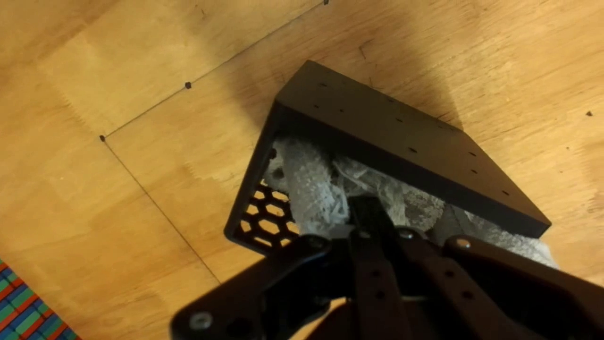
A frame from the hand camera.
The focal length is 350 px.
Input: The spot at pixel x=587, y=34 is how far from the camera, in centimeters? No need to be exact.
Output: about 24 cm
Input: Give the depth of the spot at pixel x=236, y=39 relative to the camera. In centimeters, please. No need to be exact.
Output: about 27 cm
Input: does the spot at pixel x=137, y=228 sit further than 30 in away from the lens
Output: no
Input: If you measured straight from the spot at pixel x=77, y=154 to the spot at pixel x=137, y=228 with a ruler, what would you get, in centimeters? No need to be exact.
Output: about 9 cm
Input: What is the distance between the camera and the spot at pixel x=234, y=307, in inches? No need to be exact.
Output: about 4 in
